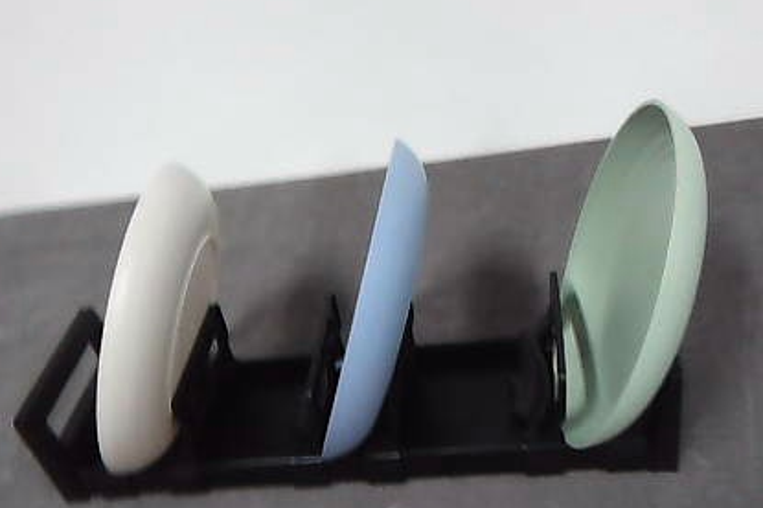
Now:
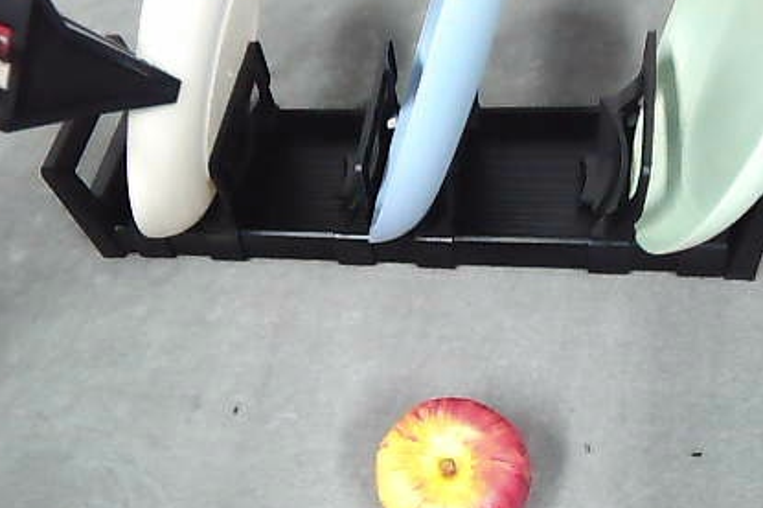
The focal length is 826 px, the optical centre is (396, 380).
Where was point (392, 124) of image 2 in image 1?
[339, 364]
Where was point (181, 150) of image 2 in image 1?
[146, 386]
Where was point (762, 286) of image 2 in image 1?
[685, 475]
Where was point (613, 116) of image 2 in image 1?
[530, 340]
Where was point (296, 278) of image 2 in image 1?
[254, 505]
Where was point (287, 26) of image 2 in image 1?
[244, 297]
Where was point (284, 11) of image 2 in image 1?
[241, 286]
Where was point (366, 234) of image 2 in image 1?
[319, 455]
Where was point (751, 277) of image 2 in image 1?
[674, 468]
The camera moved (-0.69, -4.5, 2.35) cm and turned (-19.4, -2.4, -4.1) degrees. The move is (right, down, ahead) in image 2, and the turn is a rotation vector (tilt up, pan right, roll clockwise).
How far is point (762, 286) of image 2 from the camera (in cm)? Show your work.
Same point in image 1: (685, 475)
Lens distortion: small
Corrected for the turn = (685, 475) rotated by (19.4, 2.4, 4.1) degrees = (732, 214)
Shift in y = 214 − 286 = -72 px
Pixels from centre = 214 − 380 = -166 px
Depth = (focal length × move down − pixels from centre × move ahead) ÷ shift = (826 × (-4.5) − (-166) × 2.35) ÷ (-72) = (-3717 − (-390.1)) ÷ (-72) = -3326.9 ÷ (-72) = 46.2 cm
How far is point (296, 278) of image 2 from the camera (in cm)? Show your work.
Same point in image 1: (254, 505)
Lens distortion: small
Corrected for the turn = (254, 505) rotated by (19.4, 2.4, 4.1) degrees = (290, 213)
Shift in y = 213 − 278 = -65 px
Pixels from centre = 213 − 380 = -167 px
Depth = (focal length × move down − pixels from centre × move ahead) ÷ shift = (826 × (-4.5) − (-167) × 2.35) ÷ (-65) = (-3717 − (-392.45)) ÷ (-65) = -3324.55 ÷ (-65) = 51.1 cm
